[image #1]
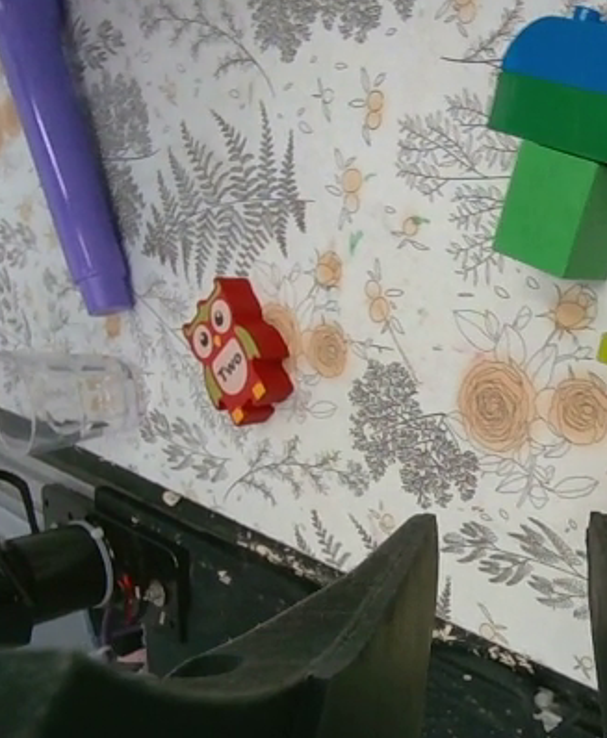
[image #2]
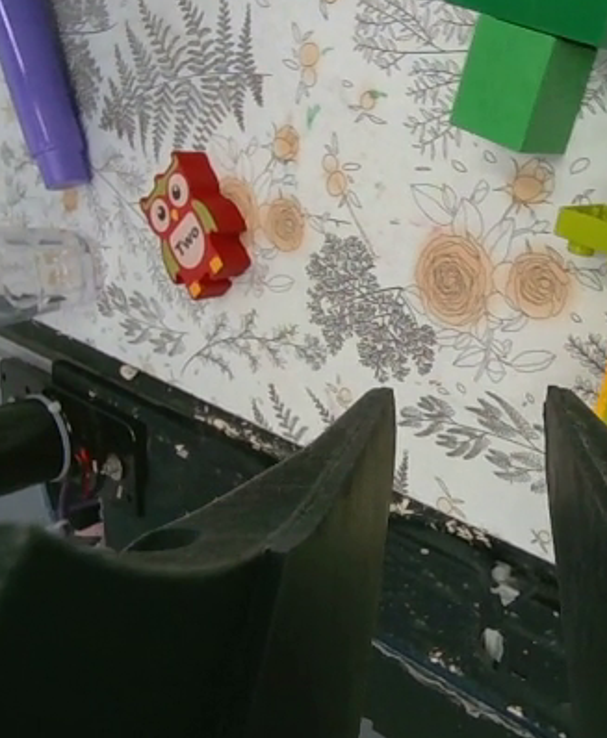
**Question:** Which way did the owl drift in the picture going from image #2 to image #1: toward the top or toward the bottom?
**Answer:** Toward the bottom

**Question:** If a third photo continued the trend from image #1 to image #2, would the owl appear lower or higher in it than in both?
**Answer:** Higher

